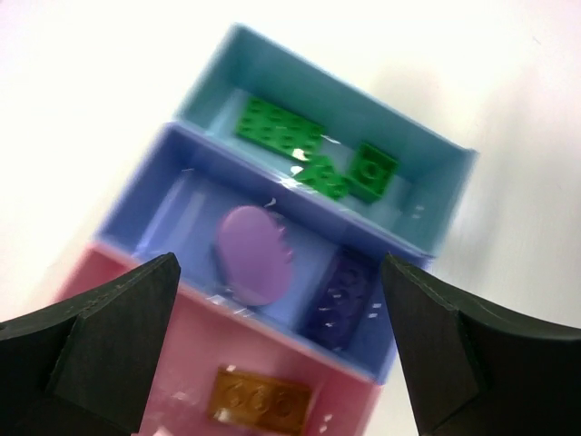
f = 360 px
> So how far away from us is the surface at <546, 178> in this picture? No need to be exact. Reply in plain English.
Approximately 12 inches.
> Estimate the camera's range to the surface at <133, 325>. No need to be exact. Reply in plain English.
It's roughly 4 inches from the lens.
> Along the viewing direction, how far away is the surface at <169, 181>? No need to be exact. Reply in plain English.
I'd say 9 inches.
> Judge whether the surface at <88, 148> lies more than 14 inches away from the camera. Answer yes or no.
No.
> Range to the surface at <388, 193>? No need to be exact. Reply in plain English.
It's 11 inches away.
